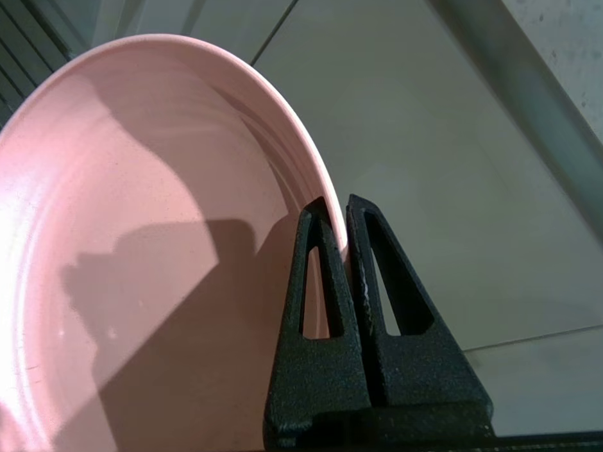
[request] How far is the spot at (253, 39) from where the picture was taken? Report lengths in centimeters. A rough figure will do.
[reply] 35 centimeters
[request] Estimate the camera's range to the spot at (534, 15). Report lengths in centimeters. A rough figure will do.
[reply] 22 centimeters
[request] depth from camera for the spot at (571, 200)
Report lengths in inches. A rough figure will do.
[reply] 10 inches
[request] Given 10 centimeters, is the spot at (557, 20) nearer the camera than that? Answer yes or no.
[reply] no
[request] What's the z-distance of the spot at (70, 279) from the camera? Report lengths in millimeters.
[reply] 207 millimeters
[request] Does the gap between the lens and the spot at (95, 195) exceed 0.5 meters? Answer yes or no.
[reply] no
